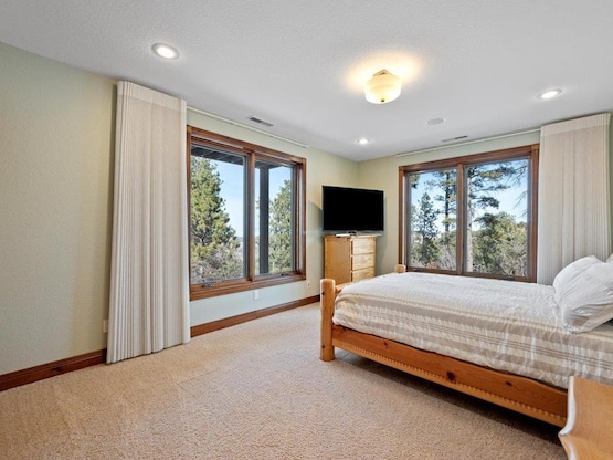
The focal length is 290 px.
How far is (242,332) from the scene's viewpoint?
3382 millimetres

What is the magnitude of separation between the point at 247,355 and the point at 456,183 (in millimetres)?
3868

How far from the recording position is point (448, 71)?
2.41 m

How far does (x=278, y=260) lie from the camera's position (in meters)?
4.40

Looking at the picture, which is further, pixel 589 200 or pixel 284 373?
pixel 589 200

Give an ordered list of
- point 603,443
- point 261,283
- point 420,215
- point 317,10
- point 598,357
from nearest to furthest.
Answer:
point 603,443, point 598,357, point 317,10, point 261,283, point 420,215

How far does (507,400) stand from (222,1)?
9.67 ft

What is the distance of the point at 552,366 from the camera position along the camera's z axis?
1565 millimetres

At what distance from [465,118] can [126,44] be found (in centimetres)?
348

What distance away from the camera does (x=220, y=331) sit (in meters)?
3.42

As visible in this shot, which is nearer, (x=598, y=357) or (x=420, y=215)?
(x=598, y=357)

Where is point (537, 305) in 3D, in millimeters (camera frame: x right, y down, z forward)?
(1598, 524, 1958)

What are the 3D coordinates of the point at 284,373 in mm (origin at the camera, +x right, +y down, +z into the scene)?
(-183, 1201, 2395)

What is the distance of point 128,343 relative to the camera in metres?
2.65

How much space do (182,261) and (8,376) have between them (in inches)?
57.9

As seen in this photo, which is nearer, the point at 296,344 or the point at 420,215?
the point at 296,344

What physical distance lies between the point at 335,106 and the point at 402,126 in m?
1.08

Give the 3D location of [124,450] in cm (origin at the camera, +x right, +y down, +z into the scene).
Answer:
(-99, 120, 156)

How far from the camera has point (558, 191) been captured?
339 centimetres

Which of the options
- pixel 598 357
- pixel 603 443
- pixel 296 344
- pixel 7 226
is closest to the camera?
pixel 603 443

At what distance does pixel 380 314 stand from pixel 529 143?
10.9 ft

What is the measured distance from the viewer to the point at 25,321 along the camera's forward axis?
2.22 meters

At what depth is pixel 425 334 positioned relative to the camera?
6.74 ft
